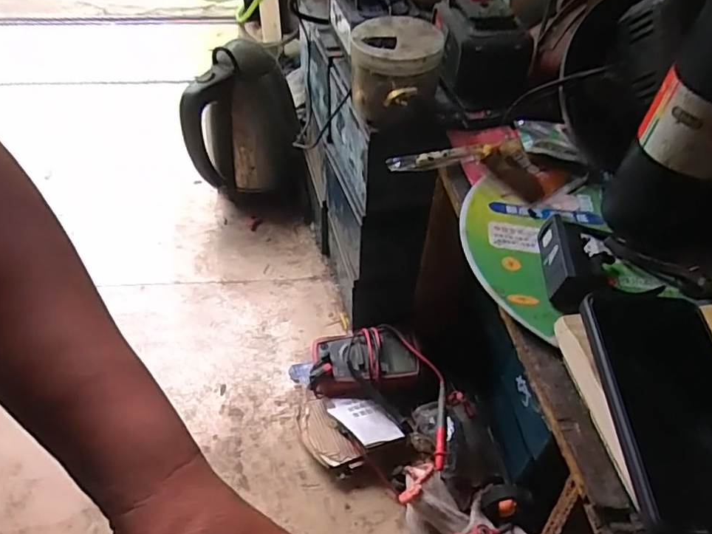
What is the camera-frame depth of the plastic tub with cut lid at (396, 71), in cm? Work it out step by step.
Edges: (389, 16), (389, 125)
Physical size across the line of sight ~ 10.4 cm
Size in the image = 125 - 16 = 109 px
Focal length ~ 550 px
Depth = focal length * physical size / size in the image = 550 * 10.4 / 109 = 52.5 cm
